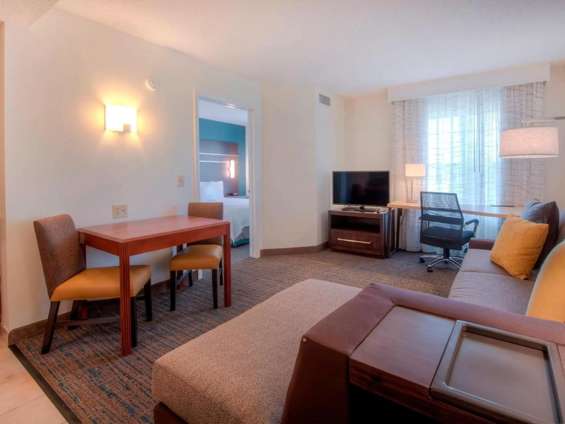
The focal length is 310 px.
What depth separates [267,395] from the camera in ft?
3.19

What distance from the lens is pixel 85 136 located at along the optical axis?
2.55 metres

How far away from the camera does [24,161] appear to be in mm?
2228

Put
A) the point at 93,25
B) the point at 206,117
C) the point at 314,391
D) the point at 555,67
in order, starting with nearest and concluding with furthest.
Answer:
1. the point at 314,391
2. the point at 93,25
3. the point at 555,67
4. the point at 206,117

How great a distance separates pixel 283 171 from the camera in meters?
4.42

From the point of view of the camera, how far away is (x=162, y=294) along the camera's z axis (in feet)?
10.1

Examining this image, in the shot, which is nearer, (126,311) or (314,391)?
(314,391)

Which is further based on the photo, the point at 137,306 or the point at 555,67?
the point at 555,67

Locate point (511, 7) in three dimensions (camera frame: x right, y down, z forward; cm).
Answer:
(177, -158, 239)

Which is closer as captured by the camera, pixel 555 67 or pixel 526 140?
pixel 526 140

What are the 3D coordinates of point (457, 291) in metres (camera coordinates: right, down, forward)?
(1.09, 0.49, 1.93)

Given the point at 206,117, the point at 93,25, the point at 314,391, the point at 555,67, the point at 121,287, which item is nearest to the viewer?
the point at 314,391

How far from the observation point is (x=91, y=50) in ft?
8.40

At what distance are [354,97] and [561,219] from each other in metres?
3.53

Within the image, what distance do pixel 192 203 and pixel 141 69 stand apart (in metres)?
1.31

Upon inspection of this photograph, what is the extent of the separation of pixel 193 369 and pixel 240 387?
8.1 inches

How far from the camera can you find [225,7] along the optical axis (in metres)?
2.38

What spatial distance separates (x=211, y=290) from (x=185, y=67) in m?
2.31

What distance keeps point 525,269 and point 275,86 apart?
11.6 feet

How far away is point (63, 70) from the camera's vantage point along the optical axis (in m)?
2.40

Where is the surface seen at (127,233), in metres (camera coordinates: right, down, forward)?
(-1.09, 0.15, 2.24)

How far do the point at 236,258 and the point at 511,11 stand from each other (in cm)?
381

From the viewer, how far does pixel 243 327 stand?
138 cm
